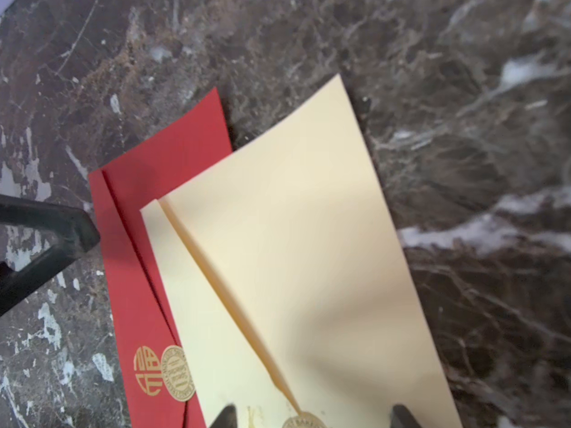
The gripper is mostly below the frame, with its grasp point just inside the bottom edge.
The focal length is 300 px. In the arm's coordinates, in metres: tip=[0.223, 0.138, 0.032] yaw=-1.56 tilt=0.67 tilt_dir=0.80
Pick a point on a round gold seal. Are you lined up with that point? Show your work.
Round gold seal: pixel (174, 363)
Where the gripper would land if lowered vertically: (336, 399)
Offset right in the picture ≈ -0.089 m
Offset up in the picture ≈ -0.003 m
Picture right, in the arm's axes = (cos(yaw), sin(yaw)) = (cos(-1.56), sin(-1.56)) = (0.011, -1.000)
Picture up, in the arm's axes = (-sin(yaw), cos(yaw)) = (1.000, 0.011)
Move = offset right · picture right + offset up · picture up = -0.089 · (0.011, -1.000) + (-0.003) · (1.000, 0.011) = (-0.004, 0.089) m
Target = tip + move = (0.223, 0.138) + (-0.004, 0.089) = (0.219, 0.227) m
Length of the move = √((-0.004)² + 0.089²) = 0.089 m
Lined up (within 0.02 m)? 0.089 ≥ 0.02, so no
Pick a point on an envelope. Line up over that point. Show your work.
Envelope: pixel (303, 331)
Where the gripper would land if lowered vertically: (336, 399)
Offset right in the picture ≈ -0.014 m
Offset up in the picture ≈ 0.022 m
Picture right, in the arm's axes = (cos(yaw), sin(yaw)) = (cos(-1.56), sin(-1.56)) = (0.011, -1.000)
Picture up, in the arm's axes = (-sin(yaw), cos(yaw)) = (1.000, 0.011)
Move = offset right · picture right + offset up · picture up = -0.014 · (0.011, -1.000) + 0.022 · (1.000, 0.011) = (0.022, 0.014) m
Target = tip + move = (0.223, 0.138) + (0.022, 0.014) = (0.245, 0.152) m
Length of the move = √(0.022² + 0.014²) = 0.026 m
Lined up already (within 0.02 m)? 0.026 ≥ 0.02, so no
